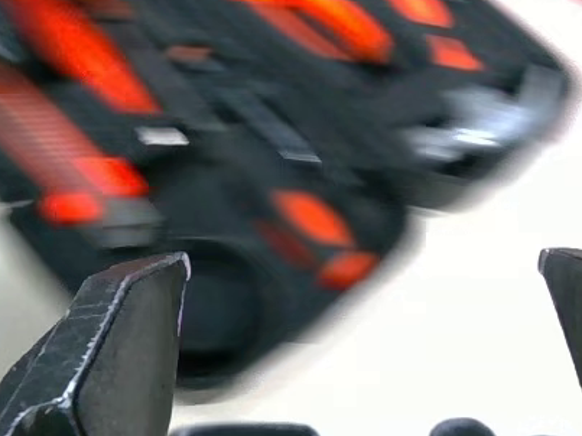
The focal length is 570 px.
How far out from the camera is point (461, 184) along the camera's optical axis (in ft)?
0.909

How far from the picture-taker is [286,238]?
0.783 ft

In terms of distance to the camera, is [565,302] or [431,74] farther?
[431,74]

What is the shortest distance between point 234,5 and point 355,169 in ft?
0.372

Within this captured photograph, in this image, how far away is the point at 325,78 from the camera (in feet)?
0.932

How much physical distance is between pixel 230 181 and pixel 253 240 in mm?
30

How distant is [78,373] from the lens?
64 mm

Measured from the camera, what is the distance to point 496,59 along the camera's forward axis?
0.315 m

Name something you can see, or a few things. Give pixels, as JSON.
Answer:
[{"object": "case", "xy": [217, 328]}]

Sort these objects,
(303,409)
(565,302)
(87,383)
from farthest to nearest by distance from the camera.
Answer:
(303,409), (565,302), (87,383)

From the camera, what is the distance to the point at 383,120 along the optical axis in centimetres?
27.8

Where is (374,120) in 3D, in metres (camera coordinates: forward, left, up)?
(0.277, -0.041, 0.047)

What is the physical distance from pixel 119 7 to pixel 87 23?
1.9cm

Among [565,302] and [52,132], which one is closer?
[565,302]

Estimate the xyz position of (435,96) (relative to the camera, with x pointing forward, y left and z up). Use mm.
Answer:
(293, -74, 63)

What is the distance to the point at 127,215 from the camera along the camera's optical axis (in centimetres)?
23.0

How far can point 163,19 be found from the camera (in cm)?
29.4

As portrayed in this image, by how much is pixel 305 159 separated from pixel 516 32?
16.1 cm
